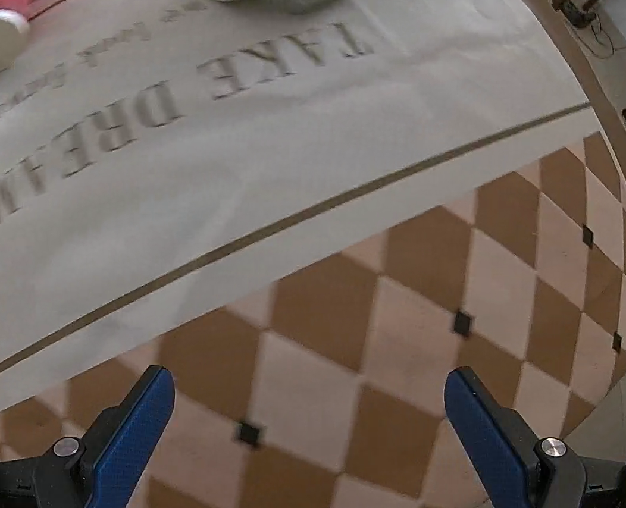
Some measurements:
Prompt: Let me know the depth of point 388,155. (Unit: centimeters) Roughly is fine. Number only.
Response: 19

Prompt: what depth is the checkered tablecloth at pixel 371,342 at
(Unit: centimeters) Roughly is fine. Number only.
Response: 17

